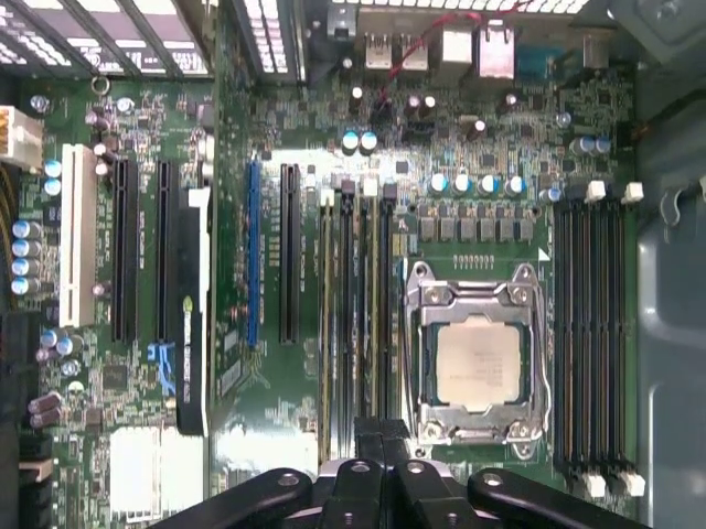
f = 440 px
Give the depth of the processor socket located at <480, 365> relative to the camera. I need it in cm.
about 22.1 centimetres

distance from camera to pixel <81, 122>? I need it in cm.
about 21.8 centimetres

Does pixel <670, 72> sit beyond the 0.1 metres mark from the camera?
yes

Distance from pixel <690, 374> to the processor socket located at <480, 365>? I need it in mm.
about 96 millimetres

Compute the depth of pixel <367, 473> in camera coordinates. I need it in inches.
about 4.4 inches

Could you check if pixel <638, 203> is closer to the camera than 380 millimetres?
yes

